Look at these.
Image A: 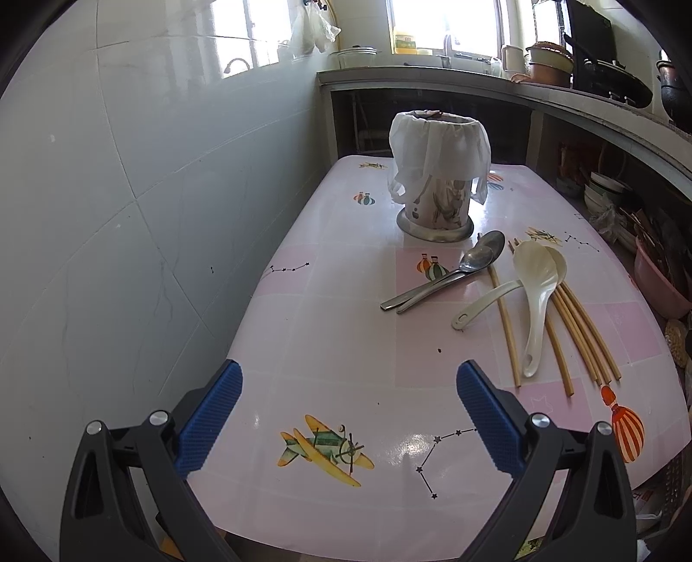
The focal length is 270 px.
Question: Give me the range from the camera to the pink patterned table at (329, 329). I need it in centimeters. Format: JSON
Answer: {"answer_cm": 25.9}

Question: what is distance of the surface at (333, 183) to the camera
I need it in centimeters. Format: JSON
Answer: {"answer_cm": 53.2}

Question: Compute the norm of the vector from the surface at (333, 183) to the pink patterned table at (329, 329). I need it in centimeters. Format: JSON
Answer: {"answer_cm": 38.1}

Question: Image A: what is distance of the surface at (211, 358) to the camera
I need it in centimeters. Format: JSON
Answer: {"answer_cm": 55.8}

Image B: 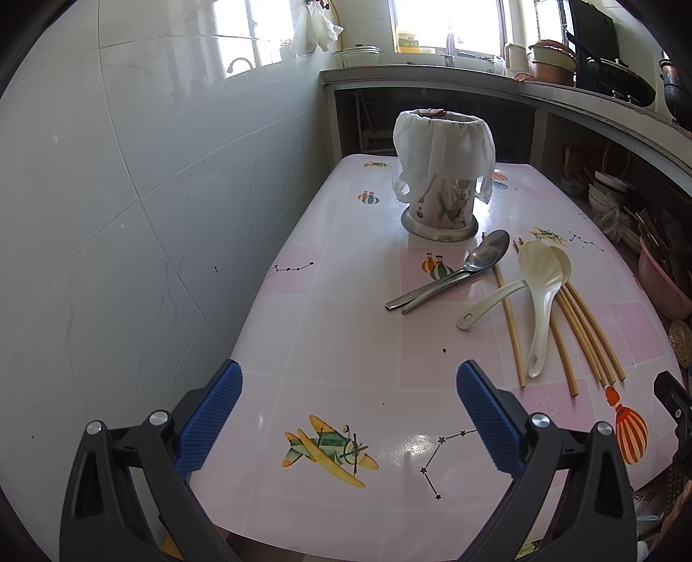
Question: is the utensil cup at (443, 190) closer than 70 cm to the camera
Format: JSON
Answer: {"answer": true}

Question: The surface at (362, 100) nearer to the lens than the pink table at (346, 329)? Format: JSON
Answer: {"answer": false}

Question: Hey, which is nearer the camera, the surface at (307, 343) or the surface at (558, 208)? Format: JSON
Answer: {"answer": "surface at (307, 343)"}

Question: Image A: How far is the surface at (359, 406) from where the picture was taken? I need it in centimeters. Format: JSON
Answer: {"answer_cm": 19.9}

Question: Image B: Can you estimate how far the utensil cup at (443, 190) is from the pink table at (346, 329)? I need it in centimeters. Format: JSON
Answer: {"answer_cm": 21.1}

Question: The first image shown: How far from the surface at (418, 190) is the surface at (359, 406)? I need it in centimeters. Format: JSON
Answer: {"answer_cm": 24.7}

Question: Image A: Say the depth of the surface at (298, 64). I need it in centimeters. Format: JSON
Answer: {"answer_cm": 75.3}

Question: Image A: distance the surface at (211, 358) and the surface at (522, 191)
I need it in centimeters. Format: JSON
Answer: {"answer_cm": 81.0}

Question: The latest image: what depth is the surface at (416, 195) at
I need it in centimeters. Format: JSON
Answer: {"answer_cm": 30.6}

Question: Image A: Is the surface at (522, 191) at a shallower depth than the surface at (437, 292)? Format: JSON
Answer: {"answer": false}

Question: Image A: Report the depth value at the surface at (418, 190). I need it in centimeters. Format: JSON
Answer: {"answer_cm": 29.8}

